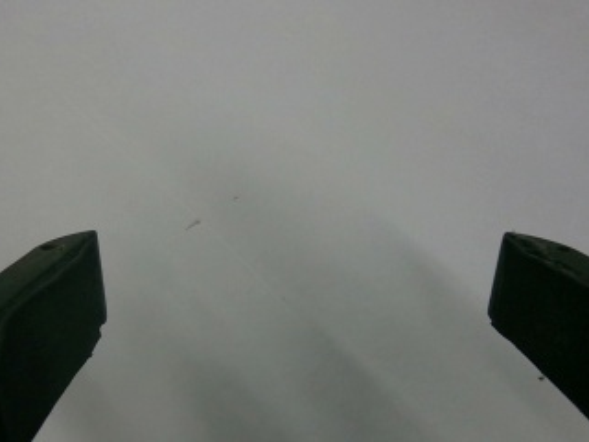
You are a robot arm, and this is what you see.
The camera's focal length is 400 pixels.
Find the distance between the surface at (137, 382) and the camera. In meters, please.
0.119
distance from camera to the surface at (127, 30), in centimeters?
18.6
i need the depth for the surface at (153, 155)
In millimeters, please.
156
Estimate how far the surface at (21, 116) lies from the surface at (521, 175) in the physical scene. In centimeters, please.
21.3
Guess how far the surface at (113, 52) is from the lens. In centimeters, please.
17.8
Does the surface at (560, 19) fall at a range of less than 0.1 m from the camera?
no
